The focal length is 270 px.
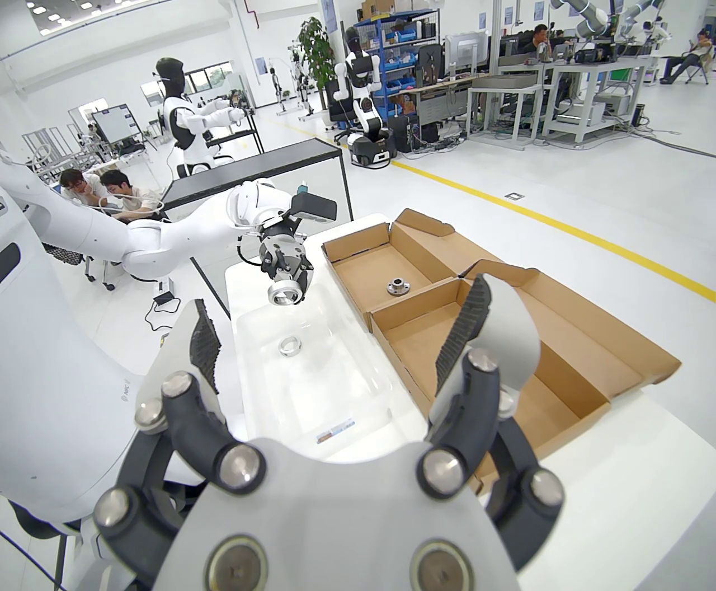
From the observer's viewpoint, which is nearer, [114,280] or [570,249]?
[570,249]

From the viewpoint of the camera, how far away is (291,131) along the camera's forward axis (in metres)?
4.491

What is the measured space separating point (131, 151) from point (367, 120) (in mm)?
3821

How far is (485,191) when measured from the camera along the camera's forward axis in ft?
8.533

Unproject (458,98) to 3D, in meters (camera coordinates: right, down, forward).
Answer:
(1.663, -2.702, 3.761)

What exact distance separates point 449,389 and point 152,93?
7.251 meters

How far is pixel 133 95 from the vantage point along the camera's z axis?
193.97 inches

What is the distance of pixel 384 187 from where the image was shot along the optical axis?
312.3 centimetres

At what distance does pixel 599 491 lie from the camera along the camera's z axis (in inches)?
12.17

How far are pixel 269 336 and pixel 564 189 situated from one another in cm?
296.3

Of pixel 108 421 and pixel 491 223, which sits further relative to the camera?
pixel 491 223

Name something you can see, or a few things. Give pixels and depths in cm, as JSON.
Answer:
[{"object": "flanged hub", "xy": [397, 287], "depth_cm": 65.8}, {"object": "small label", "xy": [336, 431], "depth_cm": 43.9}]

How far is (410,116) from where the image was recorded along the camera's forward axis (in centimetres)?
382.0

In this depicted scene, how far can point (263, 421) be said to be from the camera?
0.470 metres

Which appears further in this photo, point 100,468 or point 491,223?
point 491,223

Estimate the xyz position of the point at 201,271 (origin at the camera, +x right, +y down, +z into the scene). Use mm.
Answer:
(-624, -56, 1158)

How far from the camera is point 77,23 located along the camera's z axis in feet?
13.471

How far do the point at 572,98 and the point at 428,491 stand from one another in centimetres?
495.8
